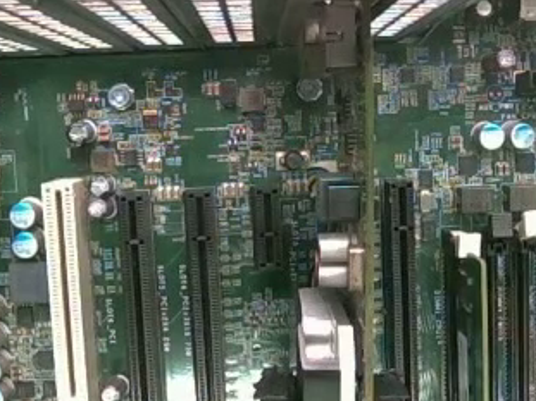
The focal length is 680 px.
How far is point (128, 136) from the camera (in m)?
0.212
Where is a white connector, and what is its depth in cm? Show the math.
Pixel: (62, 195)
Edge pixels: (51, 322), (94, 319)
Span in the image = √((94 − 51)² + (322 − 319)²) = 43 px
Physical span ≈ 1.3 cm
Distance = focal length × physical span ÷ span in the image = 680 × 1.3 ÷ 43 = 20.6 cm
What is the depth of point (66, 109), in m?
0.211
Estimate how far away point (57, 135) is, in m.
0.211
